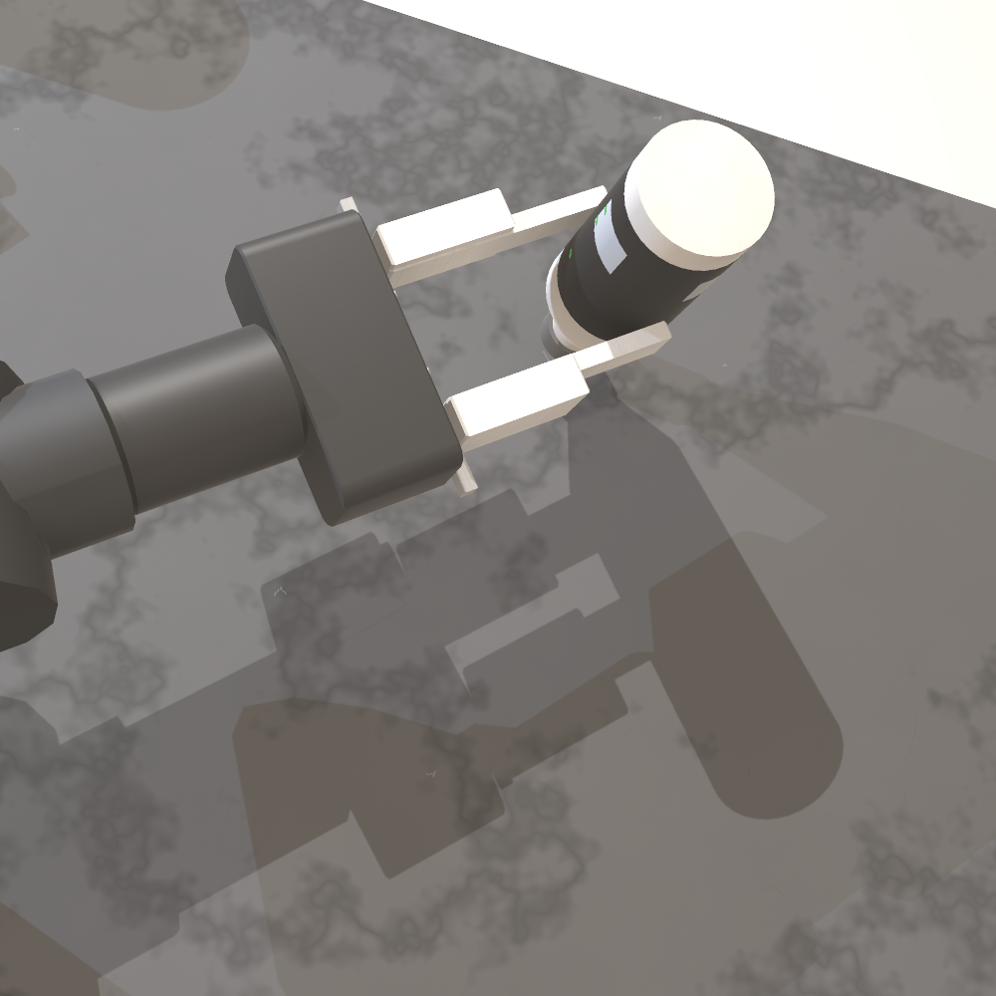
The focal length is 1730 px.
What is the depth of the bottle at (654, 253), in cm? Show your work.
True size ≈ 5.4 cm
Endpoints: (601, 200), (697, 296)
Size in pixels = √((697 - 601)² + (296 - 200)²) = 136 px
Depth = focal length × true size / size in pixels = 1730 × 5.4 / 136 = 68.7 cm
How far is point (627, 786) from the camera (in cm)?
76.0
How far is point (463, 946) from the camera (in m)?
0.725
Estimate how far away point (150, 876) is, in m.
0.723
